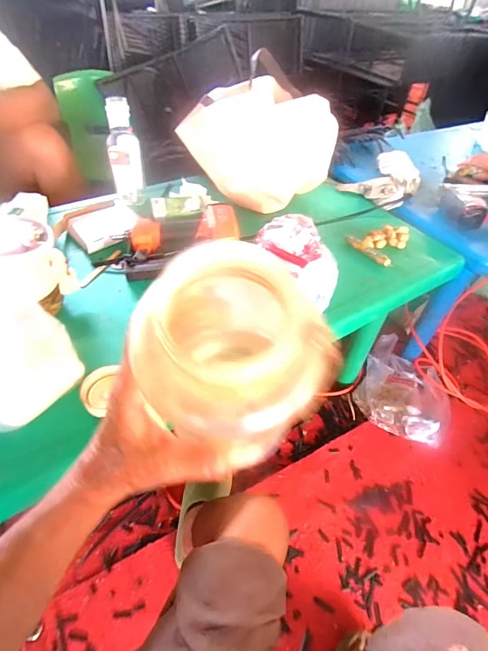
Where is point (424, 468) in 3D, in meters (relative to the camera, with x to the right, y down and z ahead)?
(0.474, 0.376, 0.932)

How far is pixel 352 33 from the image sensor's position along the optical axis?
1848 mm

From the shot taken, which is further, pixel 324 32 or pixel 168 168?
pixel 324 32

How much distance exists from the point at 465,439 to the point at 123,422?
1.09 metres

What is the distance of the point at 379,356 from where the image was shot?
42.70 inches

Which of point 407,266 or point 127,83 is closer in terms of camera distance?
point 407,266

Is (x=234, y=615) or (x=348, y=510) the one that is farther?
(x=348, y=510)

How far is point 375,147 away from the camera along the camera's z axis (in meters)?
1.03

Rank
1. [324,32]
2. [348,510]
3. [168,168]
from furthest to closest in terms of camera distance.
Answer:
[324,32]
[168,168]
[348,510]

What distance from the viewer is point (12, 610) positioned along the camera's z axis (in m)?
0.23

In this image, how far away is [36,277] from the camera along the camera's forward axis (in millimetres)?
485

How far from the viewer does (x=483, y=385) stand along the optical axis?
1.13m

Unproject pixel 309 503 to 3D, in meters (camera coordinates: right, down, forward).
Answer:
(0.158, 0.427, 0.852)

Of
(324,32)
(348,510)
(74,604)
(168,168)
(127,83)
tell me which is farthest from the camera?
(324,32)

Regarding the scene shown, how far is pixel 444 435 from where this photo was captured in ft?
3.24

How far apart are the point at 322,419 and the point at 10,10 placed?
1998 millimetres

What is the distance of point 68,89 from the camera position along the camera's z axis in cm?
119.6

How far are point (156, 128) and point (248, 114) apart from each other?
966mm

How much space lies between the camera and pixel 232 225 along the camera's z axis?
65.7 cm

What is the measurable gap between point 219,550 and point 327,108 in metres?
0.89

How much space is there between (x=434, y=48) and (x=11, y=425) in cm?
237.0

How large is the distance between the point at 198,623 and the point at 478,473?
89.6cm

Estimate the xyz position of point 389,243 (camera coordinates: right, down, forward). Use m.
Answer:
(0.303, -0.170, 0.740)
